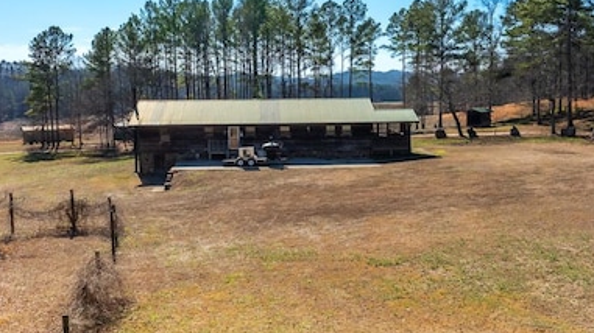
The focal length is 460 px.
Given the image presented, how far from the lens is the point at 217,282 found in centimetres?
1078

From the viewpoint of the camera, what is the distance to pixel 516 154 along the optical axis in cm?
2873

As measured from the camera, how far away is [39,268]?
38.8ft

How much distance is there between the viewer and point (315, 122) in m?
31.2

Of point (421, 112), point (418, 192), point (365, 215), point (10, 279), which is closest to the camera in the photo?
point (10, 279)

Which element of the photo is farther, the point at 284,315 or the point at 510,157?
the point at 510,157

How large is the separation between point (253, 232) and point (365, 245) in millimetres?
3738

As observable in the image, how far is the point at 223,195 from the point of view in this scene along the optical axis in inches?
817

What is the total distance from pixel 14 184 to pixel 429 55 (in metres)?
36.4

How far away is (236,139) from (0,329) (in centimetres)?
2290

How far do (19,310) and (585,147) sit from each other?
1282 inches

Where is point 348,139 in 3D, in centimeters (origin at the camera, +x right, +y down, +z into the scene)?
(349, -190, 3156)

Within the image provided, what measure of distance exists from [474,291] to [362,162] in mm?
20056

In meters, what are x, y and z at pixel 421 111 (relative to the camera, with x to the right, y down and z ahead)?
(16.25, -7.31, 60.56)

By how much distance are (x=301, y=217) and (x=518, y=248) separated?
7.10 meters

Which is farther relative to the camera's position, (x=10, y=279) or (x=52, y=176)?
(x=52, y=176)

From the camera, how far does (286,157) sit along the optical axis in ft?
101

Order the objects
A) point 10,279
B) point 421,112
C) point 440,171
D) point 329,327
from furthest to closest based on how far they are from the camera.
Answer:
point 421,112 → point 440,171 → point 10,279 → point 329,327

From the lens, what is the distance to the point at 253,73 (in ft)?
185

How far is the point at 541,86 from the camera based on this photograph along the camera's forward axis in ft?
152

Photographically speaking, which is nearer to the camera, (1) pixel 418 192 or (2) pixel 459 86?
(1) pixel 418 192

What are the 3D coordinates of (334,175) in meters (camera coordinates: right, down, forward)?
(1.99, 0.43, 24.91)

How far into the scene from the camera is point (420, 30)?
45383 mm
